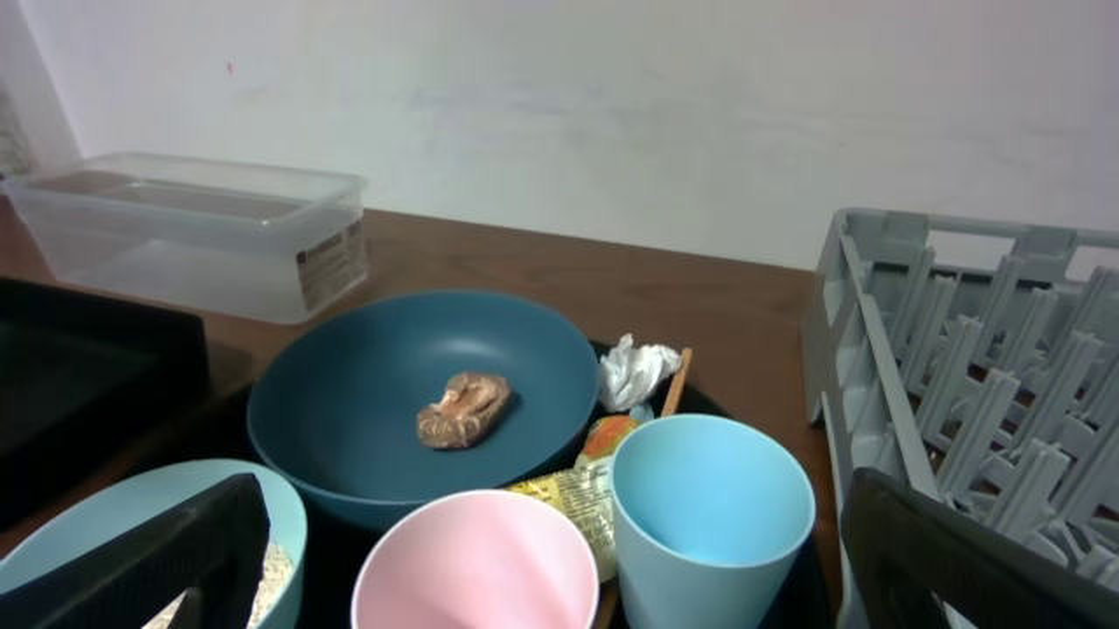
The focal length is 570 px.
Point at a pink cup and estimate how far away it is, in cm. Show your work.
Position in the image: (479, 565)
Opposite edges: (366, 559), (593, 559)
Size in pixels = 593 - 366 = 227 px
Real size ≈ 7.9 cm
Depth = focal length * real size / size in pixels = 570 * 7.9 / 227 = 19.8 cm
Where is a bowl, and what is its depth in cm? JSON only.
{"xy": [347, 385], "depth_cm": 38.1}
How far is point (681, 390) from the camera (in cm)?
33.3
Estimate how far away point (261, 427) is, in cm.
30.5
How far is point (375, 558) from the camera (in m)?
0.197
